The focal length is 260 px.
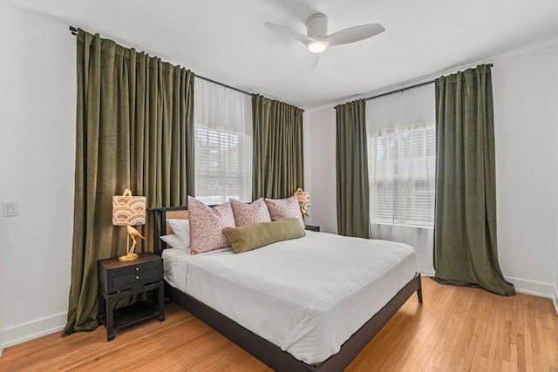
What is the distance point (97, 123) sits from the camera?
92.0 inches

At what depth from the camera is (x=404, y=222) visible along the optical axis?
3709mm

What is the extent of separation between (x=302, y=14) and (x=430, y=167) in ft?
8.28

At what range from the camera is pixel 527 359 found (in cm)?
178

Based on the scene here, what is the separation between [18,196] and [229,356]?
207 centimetres

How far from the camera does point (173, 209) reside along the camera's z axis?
2803 millimetres

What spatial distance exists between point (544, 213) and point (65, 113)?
189 inches

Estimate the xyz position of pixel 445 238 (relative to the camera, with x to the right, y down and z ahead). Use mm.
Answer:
(2069, 652, 3242)

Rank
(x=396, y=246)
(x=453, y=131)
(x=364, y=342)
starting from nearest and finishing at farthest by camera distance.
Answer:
(x=364, y=342) < (x=396, y=246) < (x=453, y=131)

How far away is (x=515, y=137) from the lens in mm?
2906

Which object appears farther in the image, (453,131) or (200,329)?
(453,131)

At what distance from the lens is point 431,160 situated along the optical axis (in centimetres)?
345

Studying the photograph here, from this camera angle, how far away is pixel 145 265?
2.26 meters

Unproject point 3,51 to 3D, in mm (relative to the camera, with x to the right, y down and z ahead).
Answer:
(-2128, -1039, 2014)

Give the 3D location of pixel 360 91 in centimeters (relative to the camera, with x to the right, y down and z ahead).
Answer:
(123, -143, 393)

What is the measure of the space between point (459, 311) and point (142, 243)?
3.18m

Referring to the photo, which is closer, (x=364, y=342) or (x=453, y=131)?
(x=364, y=342)

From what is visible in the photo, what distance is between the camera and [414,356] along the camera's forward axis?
1833 millimetres

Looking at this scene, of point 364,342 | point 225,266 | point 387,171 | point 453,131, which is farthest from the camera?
point 387,171

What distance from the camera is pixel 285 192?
14.3 ft

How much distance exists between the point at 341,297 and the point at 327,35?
6.88ft

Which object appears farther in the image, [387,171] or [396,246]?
[387,171]

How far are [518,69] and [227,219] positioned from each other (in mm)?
3596
